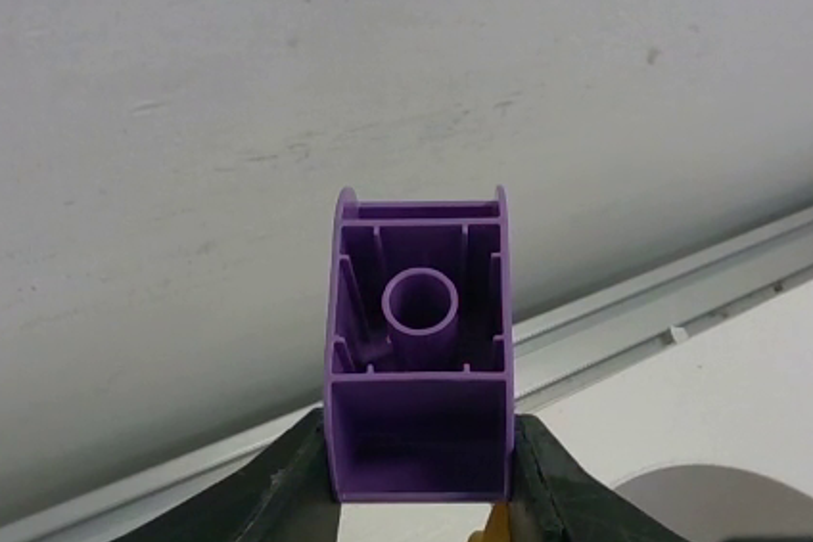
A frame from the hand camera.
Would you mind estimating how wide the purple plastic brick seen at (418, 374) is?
3.2 cm.
